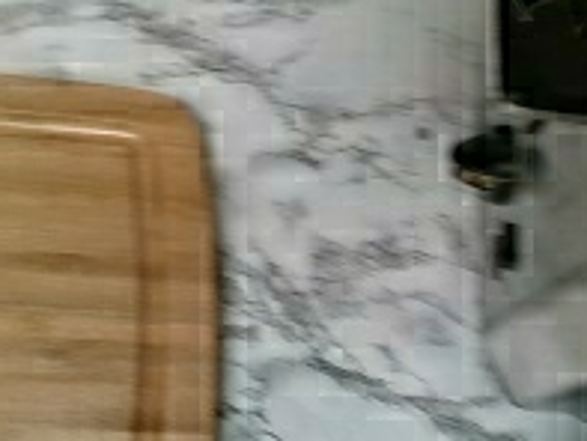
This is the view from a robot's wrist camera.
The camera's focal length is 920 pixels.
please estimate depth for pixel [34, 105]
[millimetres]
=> ~346 millimetres
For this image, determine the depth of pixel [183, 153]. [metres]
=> ~0.345 metres
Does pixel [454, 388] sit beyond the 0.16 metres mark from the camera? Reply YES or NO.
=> YES
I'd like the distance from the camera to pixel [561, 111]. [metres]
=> ~0.235 metres
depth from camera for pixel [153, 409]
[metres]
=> ~0.323 metres
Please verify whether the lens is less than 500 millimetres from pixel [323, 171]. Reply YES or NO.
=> YES
